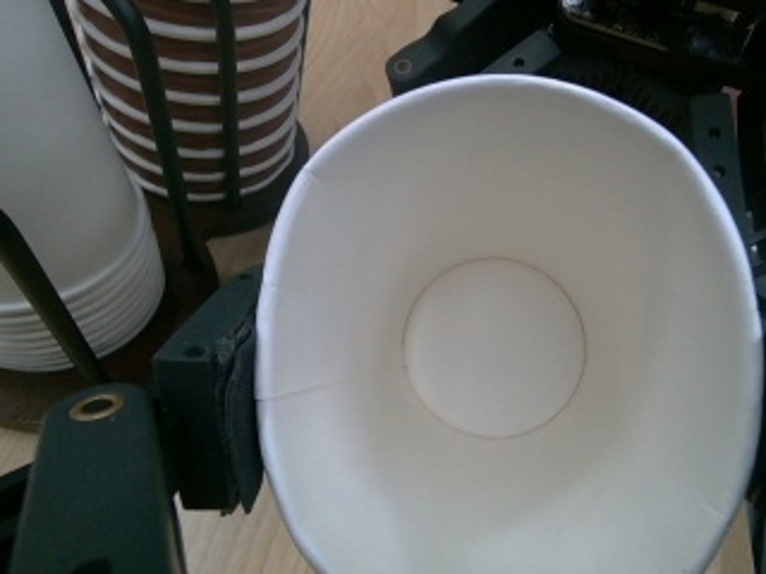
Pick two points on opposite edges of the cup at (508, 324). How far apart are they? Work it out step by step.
Real span ≈ 6.6 cm
Endpoints: (257, 324), (757, 324)
Span in pixels = 757 - 257 = 500 px
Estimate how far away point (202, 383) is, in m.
0.06
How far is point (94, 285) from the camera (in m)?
0.17
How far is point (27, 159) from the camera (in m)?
0.13
